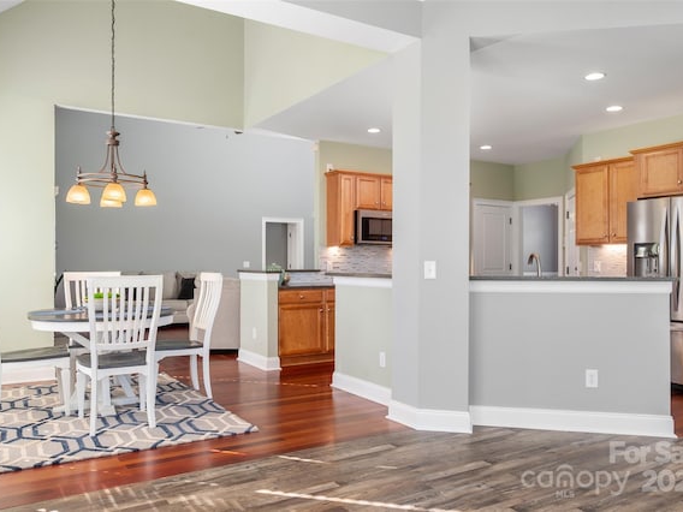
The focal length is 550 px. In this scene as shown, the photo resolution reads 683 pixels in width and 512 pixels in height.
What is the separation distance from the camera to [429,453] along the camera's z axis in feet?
10.4

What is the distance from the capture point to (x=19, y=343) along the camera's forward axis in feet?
16.9

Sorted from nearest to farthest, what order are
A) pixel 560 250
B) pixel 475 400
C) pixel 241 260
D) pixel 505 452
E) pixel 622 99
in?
pixel 505 452
pixel 475 400
pixel 622 99
pixel 560 250
pixel 241 260

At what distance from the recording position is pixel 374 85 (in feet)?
15.5

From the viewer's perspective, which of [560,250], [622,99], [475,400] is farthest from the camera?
[560,250]

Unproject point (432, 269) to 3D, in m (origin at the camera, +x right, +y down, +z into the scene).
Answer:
(0.60, 0.09, 3.65)

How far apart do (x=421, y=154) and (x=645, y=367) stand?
2.00 meters

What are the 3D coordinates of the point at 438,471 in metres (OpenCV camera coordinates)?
(0.51, 1.14, 2.90)

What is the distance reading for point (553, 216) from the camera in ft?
36.8

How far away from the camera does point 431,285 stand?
12.0 feet

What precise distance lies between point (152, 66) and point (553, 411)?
17.3 feet

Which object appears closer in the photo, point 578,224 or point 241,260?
point 578,224

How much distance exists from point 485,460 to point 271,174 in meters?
9.07

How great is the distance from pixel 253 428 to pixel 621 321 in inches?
98.5

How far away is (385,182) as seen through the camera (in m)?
7.20

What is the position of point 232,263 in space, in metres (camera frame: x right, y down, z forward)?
(-2.15, 0.15, 10.90)

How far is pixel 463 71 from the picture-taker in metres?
3.63

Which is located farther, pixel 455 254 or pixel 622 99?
pixel 622 99

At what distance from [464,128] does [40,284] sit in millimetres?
4163

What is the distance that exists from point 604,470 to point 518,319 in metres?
1.08

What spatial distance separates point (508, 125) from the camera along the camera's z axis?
19.6 feet

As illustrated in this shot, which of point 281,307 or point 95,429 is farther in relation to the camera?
point 281,307

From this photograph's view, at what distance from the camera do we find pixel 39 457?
10.1 feet
